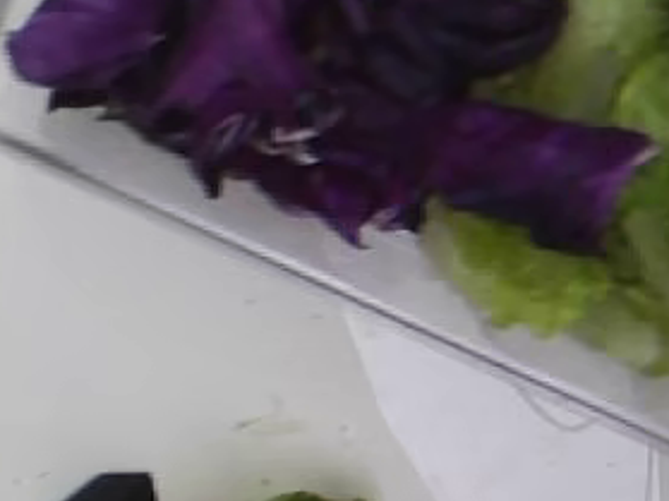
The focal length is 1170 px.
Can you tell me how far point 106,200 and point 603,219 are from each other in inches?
5.11

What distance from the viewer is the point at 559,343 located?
26.9 centimetres

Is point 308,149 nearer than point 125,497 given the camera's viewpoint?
No

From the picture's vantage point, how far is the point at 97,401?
0.31m

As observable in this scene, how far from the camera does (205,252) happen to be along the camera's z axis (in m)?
0.29

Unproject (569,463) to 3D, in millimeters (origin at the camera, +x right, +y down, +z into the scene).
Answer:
(57, 52, 279)

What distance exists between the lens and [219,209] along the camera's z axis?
290 mm

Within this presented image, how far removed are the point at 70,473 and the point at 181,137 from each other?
100 mm

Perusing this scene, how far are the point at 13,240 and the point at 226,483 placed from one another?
0.08 m

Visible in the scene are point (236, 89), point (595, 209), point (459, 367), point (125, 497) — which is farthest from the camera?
point (459, 367)

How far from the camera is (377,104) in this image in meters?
0.25

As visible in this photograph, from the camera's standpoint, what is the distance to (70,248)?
0.30 m

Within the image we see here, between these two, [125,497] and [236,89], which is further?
[236,89]

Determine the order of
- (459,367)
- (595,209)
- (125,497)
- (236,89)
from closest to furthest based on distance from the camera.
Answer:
(125,497) < (595,209) < (236,89) < (459,367)

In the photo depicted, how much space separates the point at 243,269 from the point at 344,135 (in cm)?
5.4

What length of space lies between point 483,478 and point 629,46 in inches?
4.39

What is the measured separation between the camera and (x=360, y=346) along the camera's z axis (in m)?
0.29

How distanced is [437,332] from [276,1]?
9.1cm

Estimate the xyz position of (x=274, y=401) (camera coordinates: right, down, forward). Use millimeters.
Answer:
(-15, 37, 295)

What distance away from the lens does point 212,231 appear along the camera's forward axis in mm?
288

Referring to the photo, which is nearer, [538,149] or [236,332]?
[538,149]

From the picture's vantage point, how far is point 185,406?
301mm

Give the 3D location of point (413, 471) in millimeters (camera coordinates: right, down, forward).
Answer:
(19, 54, 289)
